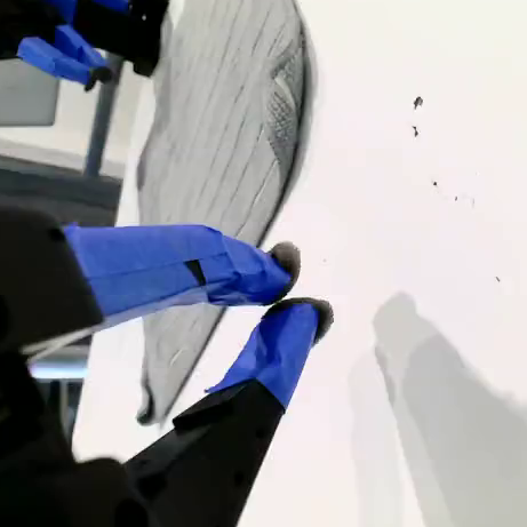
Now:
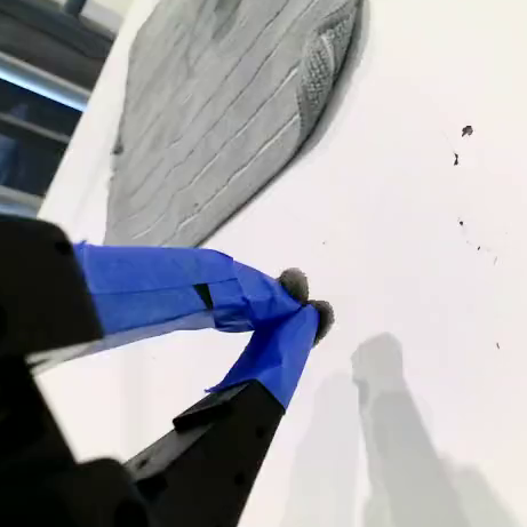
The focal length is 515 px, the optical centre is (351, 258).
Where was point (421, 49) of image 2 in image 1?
[361, 56]
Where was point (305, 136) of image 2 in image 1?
[287, 173]
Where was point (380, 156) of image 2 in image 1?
[351, 159]
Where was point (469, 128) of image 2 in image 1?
[419, 99]
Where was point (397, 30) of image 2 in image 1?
[338, 51]
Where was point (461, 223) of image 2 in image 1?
[434, 184]
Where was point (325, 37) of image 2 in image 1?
[278, 78]
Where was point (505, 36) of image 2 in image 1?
[425, 10]
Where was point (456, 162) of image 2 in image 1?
[416, 133]
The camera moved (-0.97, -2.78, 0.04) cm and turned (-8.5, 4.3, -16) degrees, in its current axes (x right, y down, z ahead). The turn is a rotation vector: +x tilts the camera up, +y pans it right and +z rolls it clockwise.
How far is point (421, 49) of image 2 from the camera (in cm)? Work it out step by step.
Same point in image 1: (361, 56)
Lens distortion: small
Corrected for the turn = (361, 56) rotated by (8.5, -4.3, 16) degrees = (392, -30)
Parallax in y = -30 - 49 = -79 px
Pixels from centre = -30 - 258 = -288 px
Depth = (focal length × move down - pixels from centre × move ahead) / parallax = (515 × (-2.78) - (-288) × 0.04) / (-79) = (-1431.7 - (-11.52)) / (-79) = -1420.18 / (-79) = 18.0 cm
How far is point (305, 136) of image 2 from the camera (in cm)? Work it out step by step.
Same point in image 1: (287, 173)
Lens distortion: small
Corrected for the turn = (287, 173) rotated by (8.5, -4.3, 16) degrees = (283, 71)
Parallax in y = 71 - 136 = -65 px
Pixels from centre = 71 - 258 = -187 px
Depth = (focal length × move down - pixels from centre × move ahead) / parallax = (515 × (-2.78) - (-187) × 0.04) / (-65) = (-1431.7 - (-7.48)) / (-65) = -1424.22 / (-65) = 21.9 cm
